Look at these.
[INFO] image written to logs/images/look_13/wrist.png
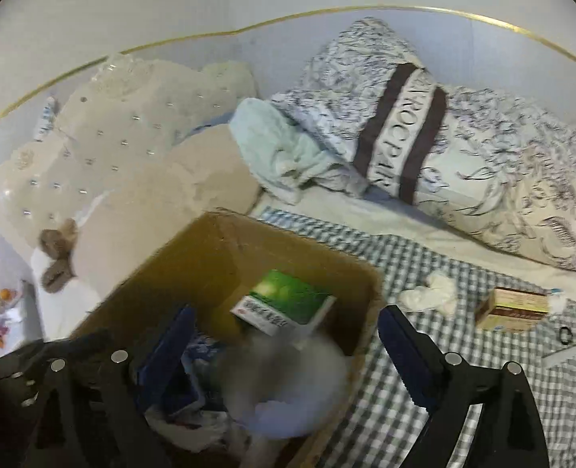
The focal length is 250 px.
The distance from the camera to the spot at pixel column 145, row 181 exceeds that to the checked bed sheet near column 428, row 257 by ten centimetres.
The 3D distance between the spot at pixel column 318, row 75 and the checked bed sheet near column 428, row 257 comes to sixty-one centimetres.
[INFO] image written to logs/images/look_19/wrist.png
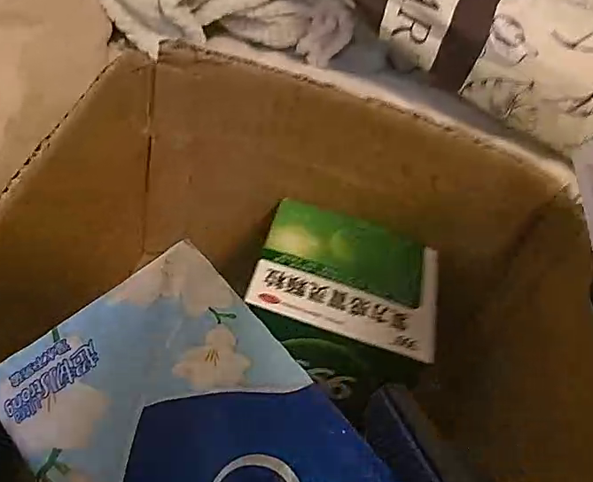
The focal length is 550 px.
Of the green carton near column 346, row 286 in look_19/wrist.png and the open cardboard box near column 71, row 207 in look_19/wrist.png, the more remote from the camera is the green carton.
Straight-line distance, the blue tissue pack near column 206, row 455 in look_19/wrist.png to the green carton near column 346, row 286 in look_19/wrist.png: eighteen centimetres.
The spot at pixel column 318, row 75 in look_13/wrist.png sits sixty-five centimetres from the camera.
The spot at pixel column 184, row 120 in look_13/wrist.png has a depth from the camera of one hundred seven centimetres.
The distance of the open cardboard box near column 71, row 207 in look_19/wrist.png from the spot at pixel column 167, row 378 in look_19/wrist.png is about fourteen centimetres.
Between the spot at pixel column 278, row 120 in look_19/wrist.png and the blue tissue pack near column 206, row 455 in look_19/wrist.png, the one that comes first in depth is the blue tissue pack near column 206, row 455 in look_19/wrist.png.
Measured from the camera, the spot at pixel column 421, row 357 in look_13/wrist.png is seven centimetres away.
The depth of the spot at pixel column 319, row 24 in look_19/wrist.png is fifty-four centimetres.
